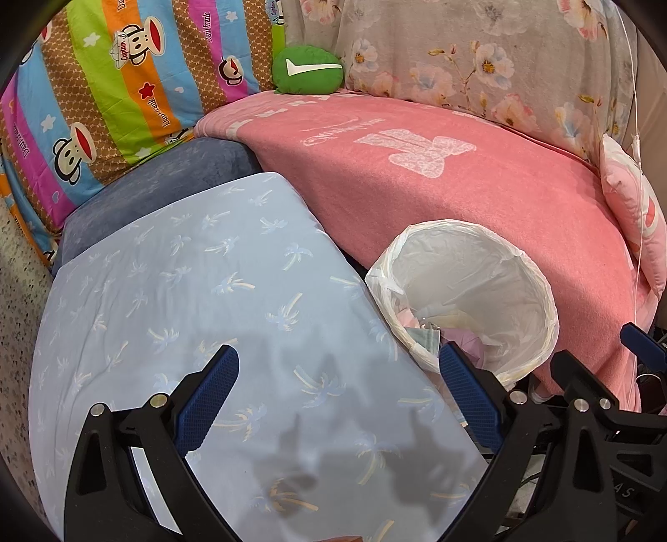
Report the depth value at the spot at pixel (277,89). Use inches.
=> It's roughly 39.9 in from the lens.
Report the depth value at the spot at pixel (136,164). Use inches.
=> It's roughly 28.1 in from the lens.
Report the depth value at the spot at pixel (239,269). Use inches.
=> It's roughly 13.0 in from the lens.
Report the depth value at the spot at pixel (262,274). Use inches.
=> It's roughly 12.6 in from the lens.
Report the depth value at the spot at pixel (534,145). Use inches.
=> It's roughly 23.1 in from the lens.
